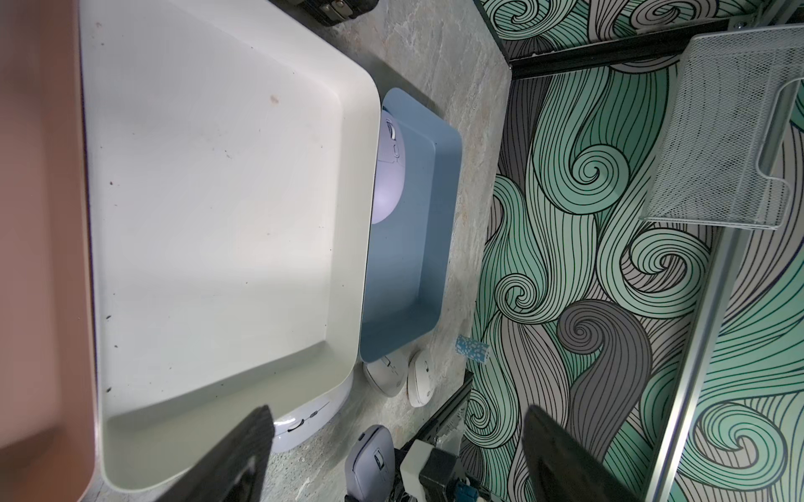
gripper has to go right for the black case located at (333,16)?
no
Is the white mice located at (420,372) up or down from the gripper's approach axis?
down
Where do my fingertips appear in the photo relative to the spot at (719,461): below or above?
above
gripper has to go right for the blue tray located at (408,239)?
yes
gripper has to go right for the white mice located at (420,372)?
yes
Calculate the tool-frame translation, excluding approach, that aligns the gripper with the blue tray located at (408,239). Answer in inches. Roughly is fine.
right: 1 in / down: 3 in
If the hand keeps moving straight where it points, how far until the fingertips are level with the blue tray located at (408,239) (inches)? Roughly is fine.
around 12 in
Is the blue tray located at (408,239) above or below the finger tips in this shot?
above
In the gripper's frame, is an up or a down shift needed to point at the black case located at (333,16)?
up
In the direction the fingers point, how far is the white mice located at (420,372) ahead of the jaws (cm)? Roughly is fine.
around 27 cm
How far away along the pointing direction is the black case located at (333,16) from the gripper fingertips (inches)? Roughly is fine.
around 8 in
